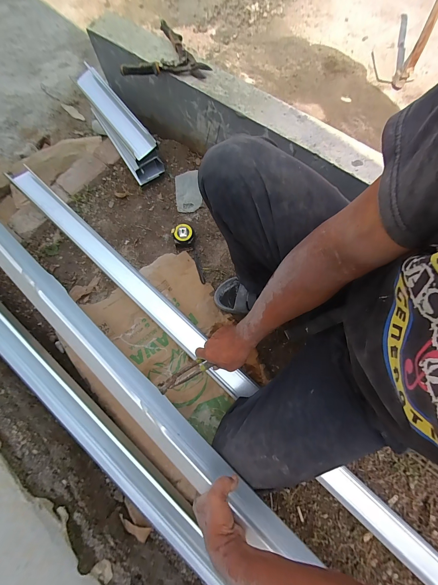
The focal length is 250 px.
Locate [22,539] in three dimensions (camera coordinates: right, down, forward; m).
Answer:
(-0.325, 0.408, 0.410)

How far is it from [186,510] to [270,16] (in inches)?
86.06

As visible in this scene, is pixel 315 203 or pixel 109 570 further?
pixel 109 570

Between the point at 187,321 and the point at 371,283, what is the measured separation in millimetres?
503

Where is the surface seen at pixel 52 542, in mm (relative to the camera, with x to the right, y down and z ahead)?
(-297, 446, 442)

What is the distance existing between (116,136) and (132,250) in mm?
377

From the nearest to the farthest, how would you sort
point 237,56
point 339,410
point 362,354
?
point 362,354, point 339,410, point 237,56

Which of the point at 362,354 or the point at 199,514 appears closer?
the point at 362,354

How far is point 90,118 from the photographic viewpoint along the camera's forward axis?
1.230m

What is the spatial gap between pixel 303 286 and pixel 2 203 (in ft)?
4.583

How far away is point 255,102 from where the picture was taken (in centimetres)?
62.2

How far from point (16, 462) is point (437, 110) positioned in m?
0.829

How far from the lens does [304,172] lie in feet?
1.240

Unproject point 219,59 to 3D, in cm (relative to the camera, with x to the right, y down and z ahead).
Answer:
(0.1, -121.6, 129.8)

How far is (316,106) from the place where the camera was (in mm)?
1154

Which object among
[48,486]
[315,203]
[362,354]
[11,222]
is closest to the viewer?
[362,354]

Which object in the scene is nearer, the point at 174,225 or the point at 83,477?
the point at 83,477

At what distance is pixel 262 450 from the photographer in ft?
1.557

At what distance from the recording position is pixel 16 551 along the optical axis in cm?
39.3

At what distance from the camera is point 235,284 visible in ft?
2.463

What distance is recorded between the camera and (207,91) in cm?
64.7

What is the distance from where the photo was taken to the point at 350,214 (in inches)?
10.81

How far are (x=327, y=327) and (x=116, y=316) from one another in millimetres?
587
